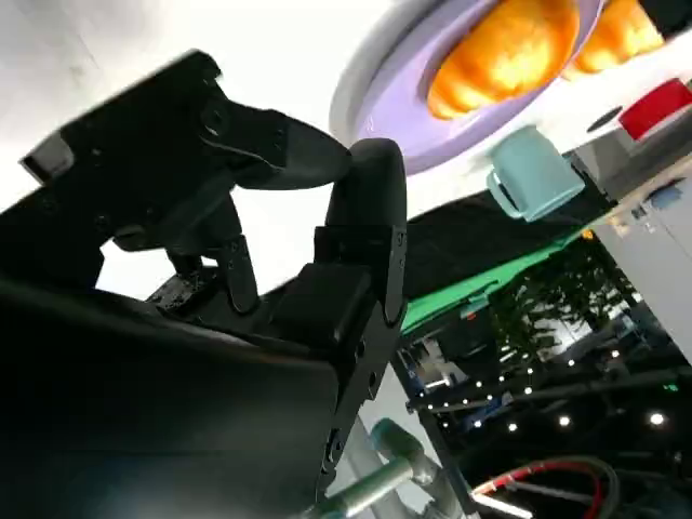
Checking: how far is the point at (357,458) from my camera right now (feet)? About 4.7 ft
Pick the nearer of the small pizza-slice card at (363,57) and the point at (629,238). No small pizza-slice card visible
At which pixel can you see a plate, and how far away, in feet? (400,103), 1.0 ft
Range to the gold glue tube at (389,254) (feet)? Gold glue tube not found
